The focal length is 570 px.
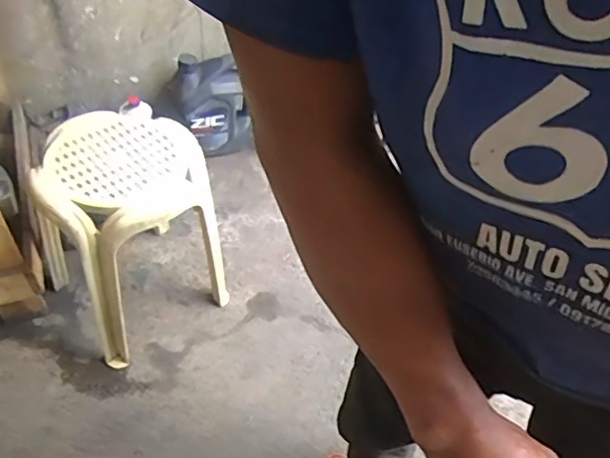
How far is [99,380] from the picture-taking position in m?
1.228

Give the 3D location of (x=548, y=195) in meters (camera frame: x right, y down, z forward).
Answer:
(0.110, -0.015, 0.258)

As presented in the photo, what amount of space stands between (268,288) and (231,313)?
10.9cm

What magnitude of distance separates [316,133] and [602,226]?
15.4cm

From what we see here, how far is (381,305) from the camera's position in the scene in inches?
15.49

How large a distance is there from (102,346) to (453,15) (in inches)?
45.63

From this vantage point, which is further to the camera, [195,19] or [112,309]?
[195,19]

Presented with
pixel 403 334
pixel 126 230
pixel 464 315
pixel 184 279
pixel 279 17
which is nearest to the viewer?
pixel 279 17

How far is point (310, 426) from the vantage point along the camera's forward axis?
1.205 metres

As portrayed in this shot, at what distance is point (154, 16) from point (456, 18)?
1.356 meters

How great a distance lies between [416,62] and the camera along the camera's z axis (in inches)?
9.50

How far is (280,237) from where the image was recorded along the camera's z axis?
4.848 ft

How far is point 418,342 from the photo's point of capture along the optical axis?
0.398 meters

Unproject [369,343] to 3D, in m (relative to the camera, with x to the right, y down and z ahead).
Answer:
(0.046, 0.081, 0.407)

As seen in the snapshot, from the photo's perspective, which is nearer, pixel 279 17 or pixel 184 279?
pixel 279 17

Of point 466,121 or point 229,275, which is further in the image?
point 229,275

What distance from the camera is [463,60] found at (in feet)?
0.695

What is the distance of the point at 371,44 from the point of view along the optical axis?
0.250 metres

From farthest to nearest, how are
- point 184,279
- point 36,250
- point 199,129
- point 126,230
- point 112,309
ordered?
1. point 199,129
2. point 184,279
3. point 36,250
4. point 112,309
5. point 126,230

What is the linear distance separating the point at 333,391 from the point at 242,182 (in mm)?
666

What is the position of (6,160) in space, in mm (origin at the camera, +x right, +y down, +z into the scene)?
(-766, -175, 1465)

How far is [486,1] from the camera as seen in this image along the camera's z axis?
19.0 cm

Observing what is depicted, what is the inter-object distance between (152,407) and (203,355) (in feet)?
0.528
